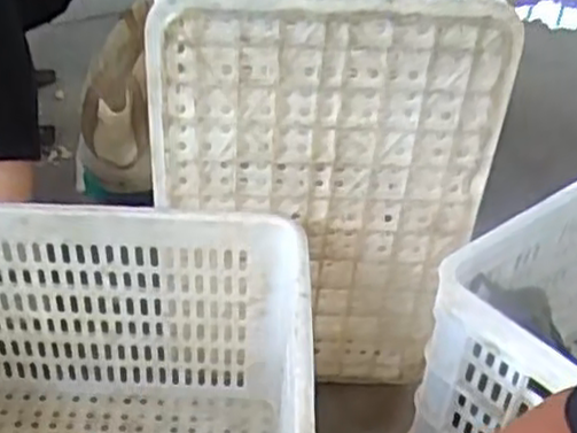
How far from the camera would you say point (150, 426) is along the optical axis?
0.963 meters

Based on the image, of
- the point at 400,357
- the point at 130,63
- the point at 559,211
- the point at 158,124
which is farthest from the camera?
the point at 130,63

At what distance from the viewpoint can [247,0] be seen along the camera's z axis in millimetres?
778

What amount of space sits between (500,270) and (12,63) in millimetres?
655

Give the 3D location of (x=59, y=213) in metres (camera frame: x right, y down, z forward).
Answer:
(-0.240, -0.003, 0.858)

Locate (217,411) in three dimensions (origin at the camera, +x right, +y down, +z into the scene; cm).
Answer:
(-8.7, 23.8, 98.8)

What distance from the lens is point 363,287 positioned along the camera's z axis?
0.956 meters

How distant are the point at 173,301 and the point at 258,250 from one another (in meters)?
0.120

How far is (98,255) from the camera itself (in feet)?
2.903

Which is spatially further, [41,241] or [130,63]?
[130,63]

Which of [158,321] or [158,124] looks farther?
[158,321]

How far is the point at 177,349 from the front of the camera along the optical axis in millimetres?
972

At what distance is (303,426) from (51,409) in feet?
1.472

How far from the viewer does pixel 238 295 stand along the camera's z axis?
91.6 cm

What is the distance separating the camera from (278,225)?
86.0 cm

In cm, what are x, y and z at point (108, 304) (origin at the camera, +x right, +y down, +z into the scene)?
(-20.7, 10.1, 93.3)

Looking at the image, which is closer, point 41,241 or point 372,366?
point 41,241

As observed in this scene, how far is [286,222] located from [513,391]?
0.908 ft

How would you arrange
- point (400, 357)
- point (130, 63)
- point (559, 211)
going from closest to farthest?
1. point (559, 211)
2. point (400, 357)
3. point (130, 63)

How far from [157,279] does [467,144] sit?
1.166ft

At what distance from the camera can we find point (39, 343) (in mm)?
966

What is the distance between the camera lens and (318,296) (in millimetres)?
957

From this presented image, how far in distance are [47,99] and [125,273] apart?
0.699 metres
